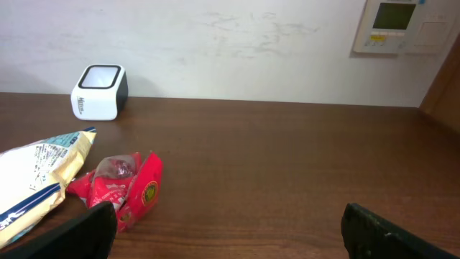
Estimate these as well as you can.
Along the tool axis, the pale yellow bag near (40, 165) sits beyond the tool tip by 16.3 cm.
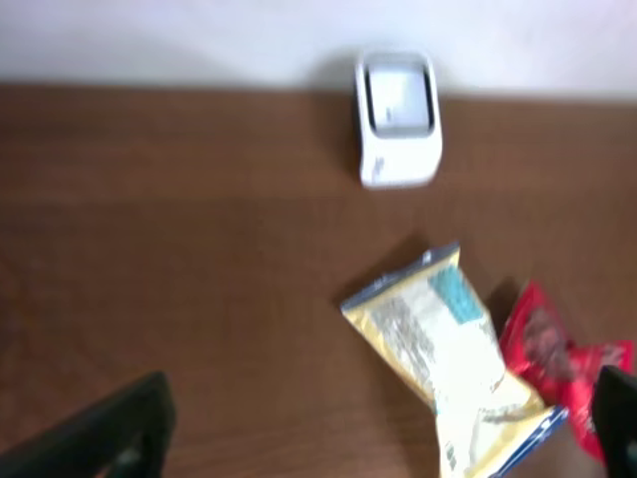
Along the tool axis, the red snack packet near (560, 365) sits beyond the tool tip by 24.5 cm.
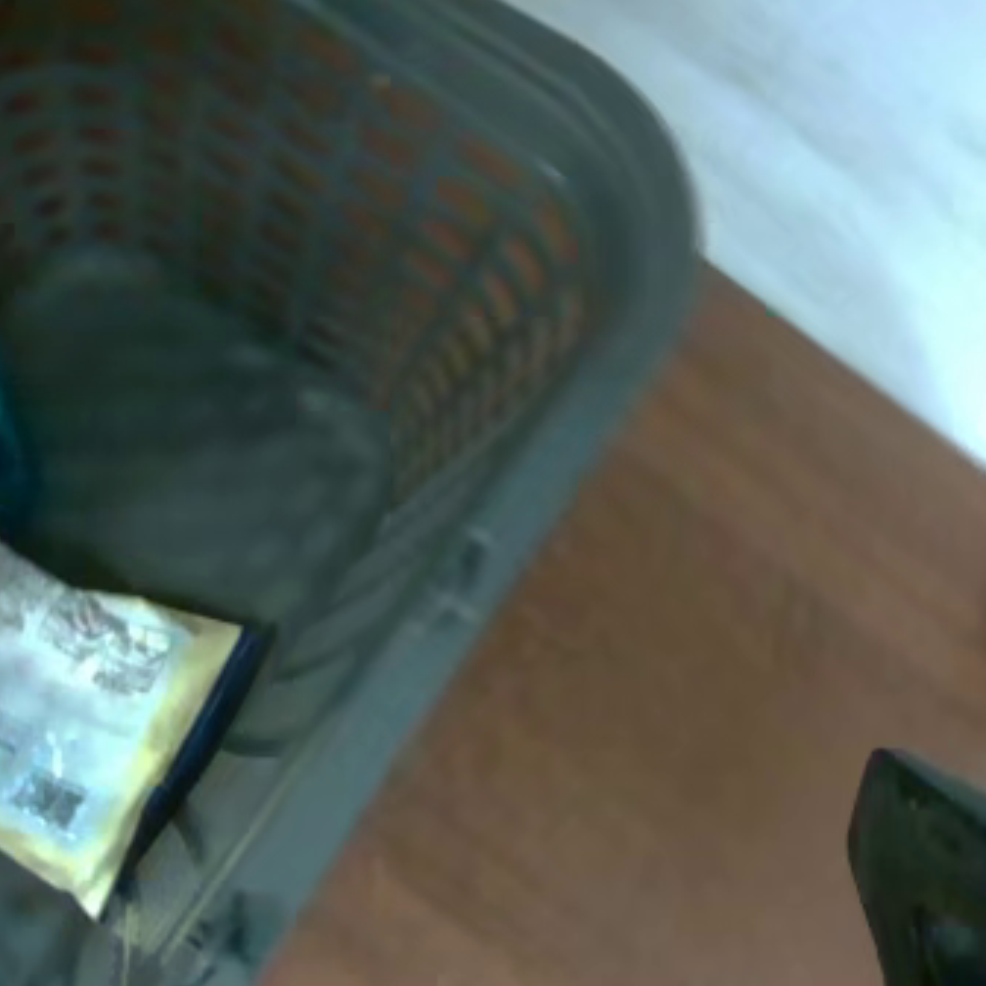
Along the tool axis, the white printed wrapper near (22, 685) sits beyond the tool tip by 25.9 cm.
